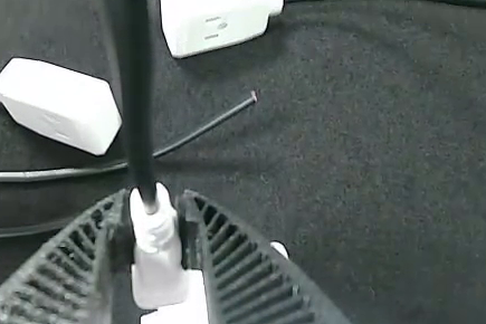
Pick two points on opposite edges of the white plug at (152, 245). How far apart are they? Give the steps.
Physical span ≈ 1.1 cm
Endpoints: (134, 246), (180, 245)
Span in the image = √((180 - 134)² + (246 - 245)²) = 46 px
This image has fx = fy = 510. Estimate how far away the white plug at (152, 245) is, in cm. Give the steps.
Depth = focal length × physical span / span in the image = 510 × 1.1 / 46 = 12.2 cm
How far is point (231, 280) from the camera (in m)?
0.099
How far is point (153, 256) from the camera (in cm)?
12.1
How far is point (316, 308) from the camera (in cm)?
8.9
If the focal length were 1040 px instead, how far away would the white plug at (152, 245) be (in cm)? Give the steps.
Depth = focal length × physical span / span in the image = 1040 × 1.1 / 46 = 24.9 cm
